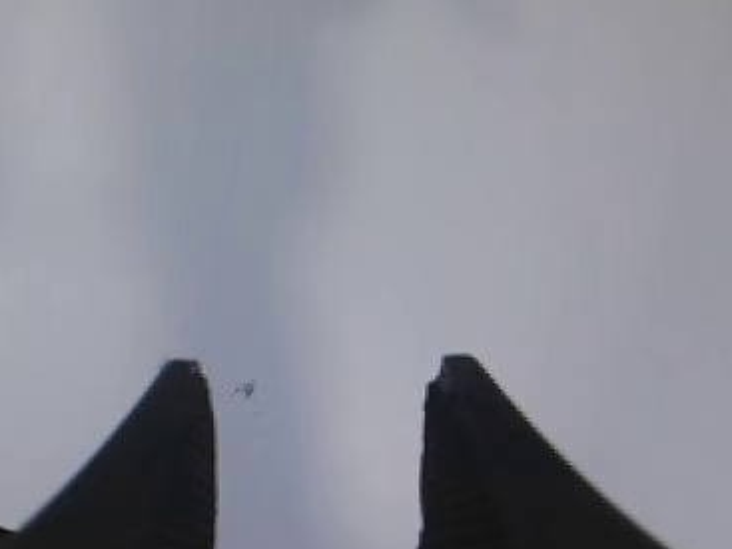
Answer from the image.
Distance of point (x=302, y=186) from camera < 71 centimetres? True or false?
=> true
